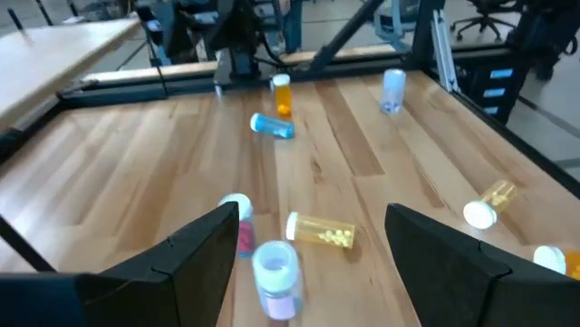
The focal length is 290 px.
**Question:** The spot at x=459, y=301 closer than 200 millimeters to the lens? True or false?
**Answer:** true

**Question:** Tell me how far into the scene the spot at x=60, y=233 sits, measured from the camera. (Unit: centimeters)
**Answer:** ~31.8 centimeters

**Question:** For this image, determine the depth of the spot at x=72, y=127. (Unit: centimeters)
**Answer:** ~51.1 centimeters

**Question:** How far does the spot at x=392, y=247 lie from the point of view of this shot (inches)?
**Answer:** ~4.0 inches

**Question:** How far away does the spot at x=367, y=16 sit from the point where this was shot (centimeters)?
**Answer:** ~53.0 centimeters

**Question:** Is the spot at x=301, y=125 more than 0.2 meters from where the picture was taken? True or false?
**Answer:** true

